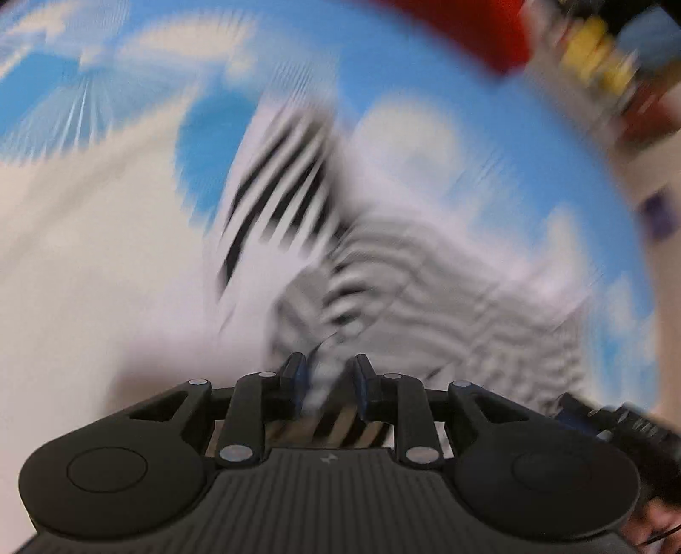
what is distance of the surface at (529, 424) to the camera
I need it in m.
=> 0.063
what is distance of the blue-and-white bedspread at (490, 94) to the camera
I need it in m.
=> 0.457
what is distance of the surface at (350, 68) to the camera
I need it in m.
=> 0.311
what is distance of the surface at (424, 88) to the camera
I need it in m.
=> 0.362
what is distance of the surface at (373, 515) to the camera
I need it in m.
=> 0.043
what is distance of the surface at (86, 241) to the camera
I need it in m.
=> 0.160
